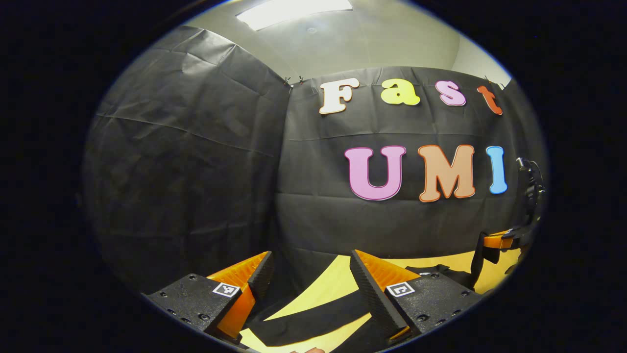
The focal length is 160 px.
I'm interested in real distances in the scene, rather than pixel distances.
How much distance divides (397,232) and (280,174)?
763mm

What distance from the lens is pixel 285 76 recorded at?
1024 mm

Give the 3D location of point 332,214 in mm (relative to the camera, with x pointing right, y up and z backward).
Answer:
(98, -215, -776)

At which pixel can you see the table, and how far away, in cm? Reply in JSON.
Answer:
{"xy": [338, 282], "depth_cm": 43.4}

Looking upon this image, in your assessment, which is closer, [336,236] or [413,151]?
[413,151]

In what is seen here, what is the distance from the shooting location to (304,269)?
78.2cm

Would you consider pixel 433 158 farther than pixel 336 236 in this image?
No

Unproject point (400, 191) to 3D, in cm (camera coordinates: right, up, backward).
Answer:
(40.9, -7.0, -64.5)

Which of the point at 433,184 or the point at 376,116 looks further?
the point at 376,116

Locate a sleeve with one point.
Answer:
(318, 317)

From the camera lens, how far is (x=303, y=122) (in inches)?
38.17

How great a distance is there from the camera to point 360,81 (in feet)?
2.67

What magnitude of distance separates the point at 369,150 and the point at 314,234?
22.73 inches

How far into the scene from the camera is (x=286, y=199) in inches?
35.75

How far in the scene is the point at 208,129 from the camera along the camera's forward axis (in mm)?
461

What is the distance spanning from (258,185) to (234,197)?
182 mm

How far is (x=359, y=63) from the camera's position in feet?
4.12

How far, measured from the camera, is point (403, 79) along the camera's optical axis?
657mm

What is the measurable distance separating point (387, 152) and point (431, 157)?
233 mm
